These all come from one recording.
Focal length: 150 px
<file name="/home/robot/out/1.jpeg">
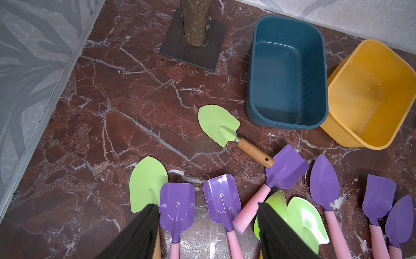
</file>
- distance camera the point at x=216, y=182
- About 11.5 in
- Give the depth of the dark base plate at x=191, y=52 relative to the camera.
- About 14.5 in
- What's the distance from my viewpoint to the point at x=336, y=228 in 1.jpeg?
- About 11.7 in
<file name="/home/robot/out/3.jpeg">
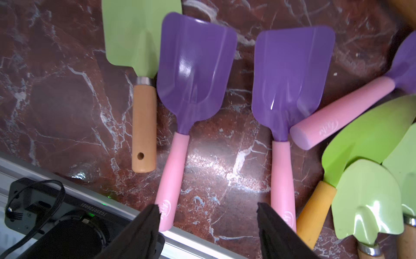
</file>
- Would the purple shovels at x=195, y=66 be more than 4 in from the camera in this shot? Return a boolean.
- True
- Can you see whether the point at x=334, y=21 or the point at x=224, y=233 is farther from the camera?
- The point at x=224, y=233
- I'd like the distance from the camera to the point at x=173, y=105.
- About 6.2 in
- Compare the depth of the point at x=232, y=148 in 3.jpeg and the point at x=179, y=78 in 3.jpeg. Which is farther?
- The point at x=232, y=148 in 3.jpeg
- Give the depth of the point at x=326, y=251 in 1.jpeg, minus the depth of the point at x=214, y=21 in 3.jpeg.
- 6.3 in
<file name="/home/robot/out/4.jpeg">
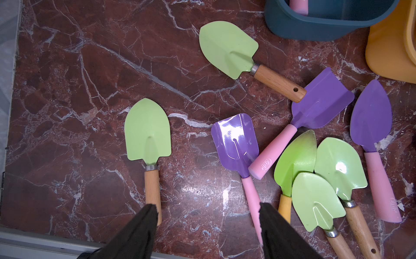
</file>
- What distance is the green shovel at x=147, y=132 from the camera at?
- About 9.7 in
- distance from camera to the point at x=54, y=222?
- About 10.2 in
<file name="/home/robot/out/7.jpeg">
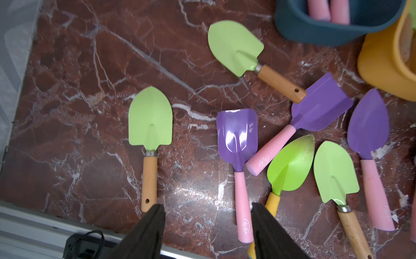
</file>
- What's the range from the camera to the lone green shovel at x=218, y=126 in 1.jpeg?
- About 13.2 in
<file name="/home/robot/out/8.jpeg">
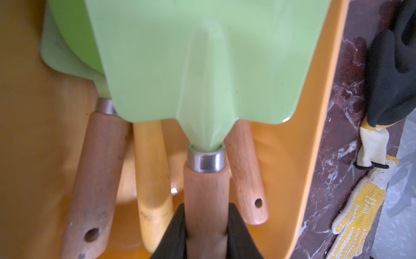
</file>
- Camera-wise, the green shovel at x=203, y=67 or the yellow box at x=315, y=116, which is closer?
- The green shovel
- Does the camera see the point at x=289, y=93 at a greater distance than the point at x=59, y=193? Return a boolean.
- False
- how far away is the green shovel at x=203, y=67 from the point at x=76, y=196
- About 3.7 in
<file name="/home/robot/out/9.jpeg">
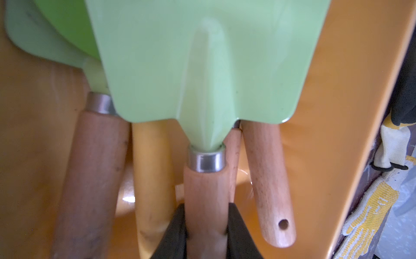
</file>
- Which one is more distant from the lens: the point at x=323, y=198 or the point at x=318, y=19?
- The point at x=323, y=198
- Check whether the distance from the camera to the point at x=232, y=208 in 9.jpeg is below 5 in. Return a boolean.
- True
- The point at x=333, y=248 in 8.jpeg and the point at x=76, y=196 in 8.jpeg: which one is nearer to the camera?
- The point at x=76, y=196 in 8.jpeg
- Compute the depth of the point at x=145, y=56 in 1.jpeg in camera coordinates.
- About 14.1 in
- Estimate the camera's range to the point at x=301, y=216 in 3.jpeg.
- About 6.6 in
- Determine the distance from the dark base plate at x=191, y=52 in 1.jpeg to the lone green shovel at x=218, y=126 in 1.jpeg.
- About 7.5 in
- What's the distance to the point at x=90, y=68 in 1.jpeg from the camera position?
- About 13.3 in
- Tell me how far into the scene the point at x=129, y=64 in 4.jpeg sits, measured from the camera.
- About 9.8 in
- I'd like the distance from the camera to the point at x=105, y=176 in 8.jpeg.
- About 3.3 in
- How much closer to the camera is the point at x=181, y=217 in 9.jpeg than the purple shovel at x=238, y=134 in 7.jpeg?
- 6.5 in
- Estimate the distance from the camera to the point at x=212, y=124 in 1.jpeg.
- About 13.2 in
